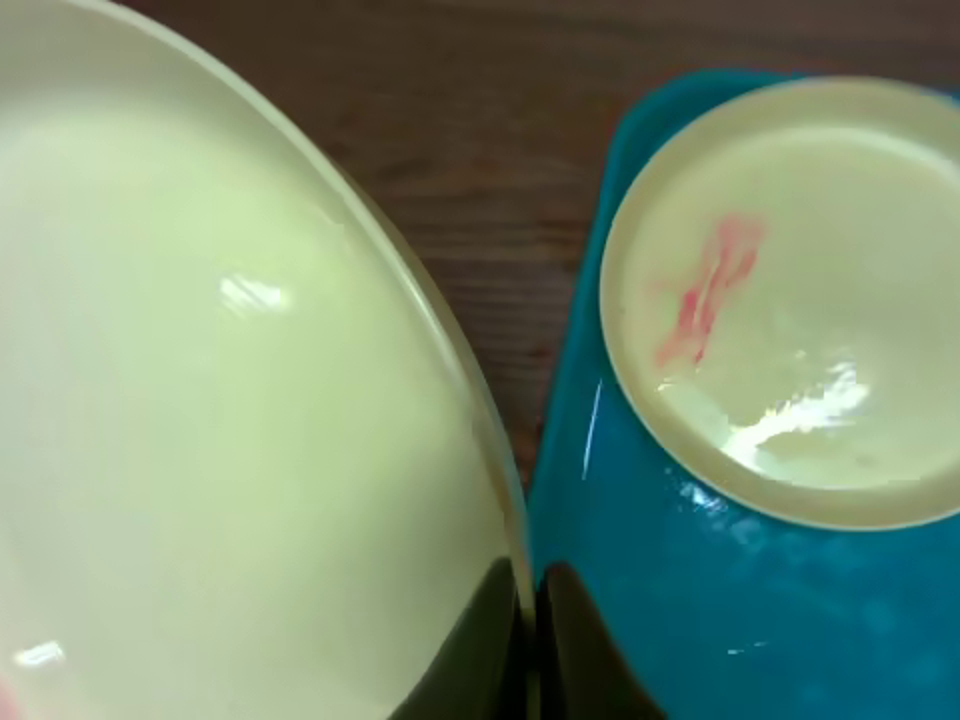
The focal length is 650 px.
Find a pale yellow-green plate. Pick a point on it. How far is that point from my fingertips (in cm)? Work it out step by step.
Where the fingertips would meet: pixel (528, 595), depth ≈ 9.5 cm
Pale yellow-green plate: pixel (853, 297), depth ≈ 27.4 cm
Ahead = object depth − fingertip depth = 27.4 − 9.5 = 17.9 cm
Right of the fingertips ≈ 13.7 cm
Down from the fingertips ≈ -6.1 cm
Straight-line distance = √(ahead² + right² + down²) = √(17.9² + 13.7² + (-6.1)²) = 23.4 cm
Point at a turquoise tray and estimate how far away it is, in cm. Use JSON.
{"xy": [783, 621], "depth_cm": 25.3}
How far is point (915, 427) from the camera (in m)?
0.26
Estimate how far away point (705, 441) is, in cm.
26.8
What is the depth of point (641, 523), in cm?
27.0
